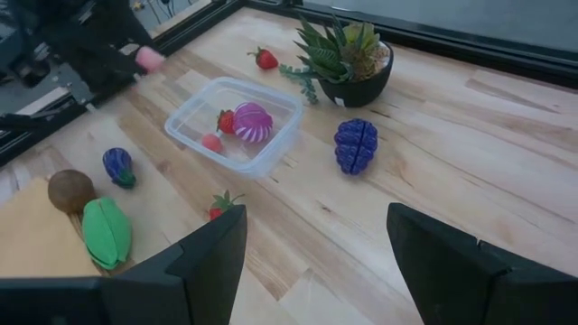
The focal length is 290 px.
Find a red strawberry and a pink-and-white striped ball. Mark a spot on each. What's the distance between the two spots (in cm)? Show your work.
Red strawberry: pixel (265, 60), depth: about 50.2 cm
Pink-and-white striped ball: pixel (251, 118), depth: about 37.5 cm
Offset across the image: about 12.1 cm
Depth offset = 50.2 - 37.5 = 12.7 cm
Total distance = sqrt(offset across the image^2 + depth offset^2) = sqrt(12.1^2 + 12.7^2) = 17.5 cm
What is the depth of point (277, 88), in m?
0.48
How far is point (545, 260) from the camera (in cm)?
24.6
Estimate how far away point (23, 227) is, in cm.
39.4
